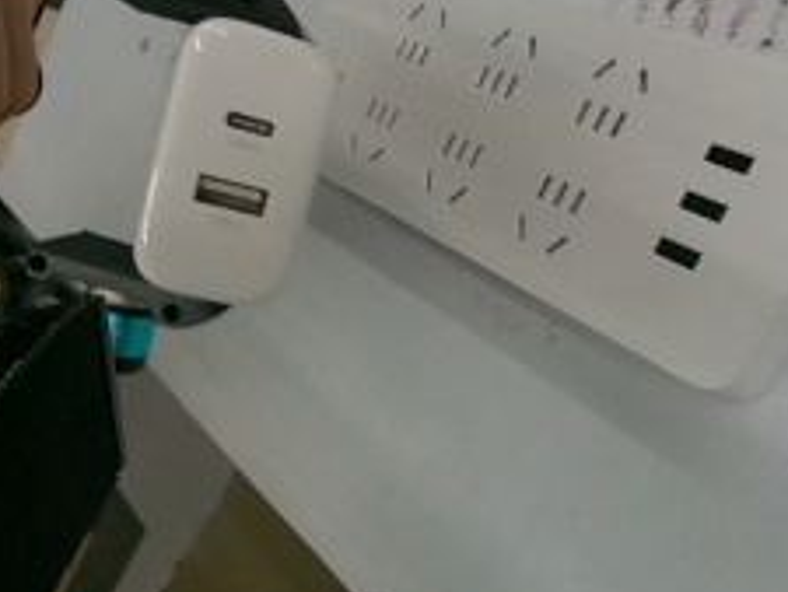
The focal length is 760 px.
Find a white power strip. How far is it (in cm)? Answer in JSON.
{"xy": [642, 166], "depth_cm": 21.4}
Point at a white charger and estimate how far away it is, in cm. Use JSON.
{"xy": [236, 173], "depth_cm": 12.8}
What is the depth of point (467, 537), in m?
0.256
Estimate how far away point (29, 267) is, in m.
0.145
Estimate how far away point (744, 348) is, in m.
0.188
